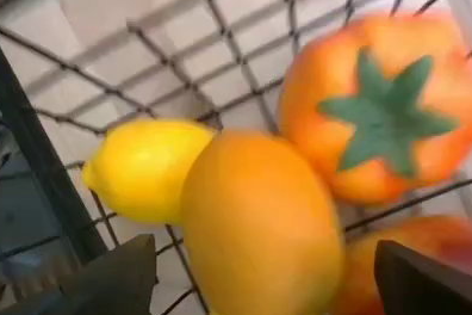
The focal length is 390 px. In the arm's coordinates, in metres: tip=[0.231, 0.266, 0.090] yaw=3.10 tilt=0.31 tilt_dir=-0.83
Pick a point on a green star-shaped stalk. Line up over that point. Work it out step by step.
Green star-shaped stalk: at (382, 105)
Going straight down, the gripper lands at: (274, 243)
Error right in the picture ≈ 0.032 m
Error up in the picture ≈ 0.042 m
Picture right, in the arm's axes = (cos(yaw), sin(yaw)) = (cos(3.10), sin(3.10)) = (-0.999, 0.042)
Picture up, in the arm's axes = (-sin(yaw), cos(yaw)) = (-0.042, -0.999)
Move = error right * picture right + error up * picture up = 0.032 * (-0.999, 0.042) + 0.042 * (-0.042, -0.999) = (-0.034, -0.041) m
New position = tip + move = (0.231, 0.266) + (-0.034, -0.041) = (0.197, 0.225) m
Length of the move = sqrt((-0.034)^2 + (-0.041)^2) = 0.053 m
Lined up before moving (within 0.02 m)? 0.053 >= 0.02, so no
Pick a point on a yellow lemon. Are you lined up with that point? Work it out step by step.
Yellow lemon: at (142, 165)
Going straight down, the gripper lands at: (274, 243)
Error right in the picture ≈ -0.052 m
Error up in the picture ≈ 0.021 m
Picture right, in the arm's axes = (cos(yaw), sin(yaw)) = (cos(3.10), sin(3.10)) = (-0.999, 0.042)
Picture up, in the arm's axes = (-sin(yaw), cos(yaw)) = (-0.042, -0.999)
Move = error right * picture right + error up * picture up = -0.052 * (-0.999, 0.042) + 0.021 * (-0.042, -0.999) = (0.051, -0.023) m
New position = tip + move = (0.231, 0.266) + (0.051, -0.023) = (0.282, 0.243) m
Length of the move = sqrt(0.051^2 + (-0.023)^2) = 0.056 m
Lined up (within 0.02 m)? 0.056 >= 0.02, so no
